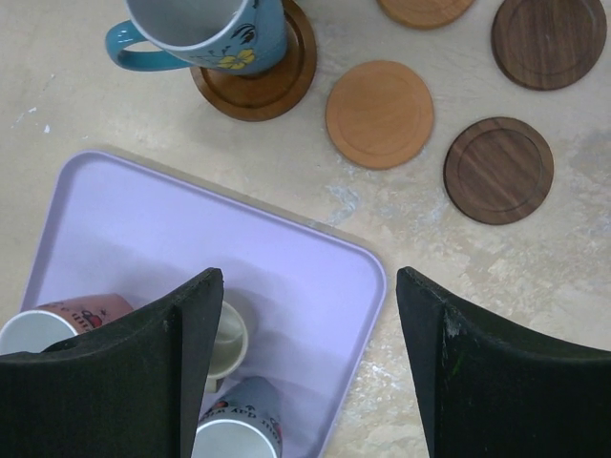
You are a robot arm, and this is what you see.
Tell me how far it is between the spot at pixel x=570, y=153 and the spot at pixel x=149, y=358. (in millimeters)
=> Approximately 357 mm.
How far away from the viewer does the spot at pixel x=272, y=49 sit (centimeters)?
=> That's 26.0 cm.
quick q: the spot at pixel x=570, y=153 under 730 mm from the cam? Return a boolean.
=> true
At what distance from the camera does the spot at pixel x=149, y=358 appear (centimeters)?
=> That's 8.3 cm.
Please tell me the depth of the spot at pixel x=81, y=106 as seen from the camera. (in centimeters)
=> Roughly 33.8 cm.
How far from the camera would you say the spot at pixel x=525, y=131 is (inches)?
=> Depth: 12.2 in.
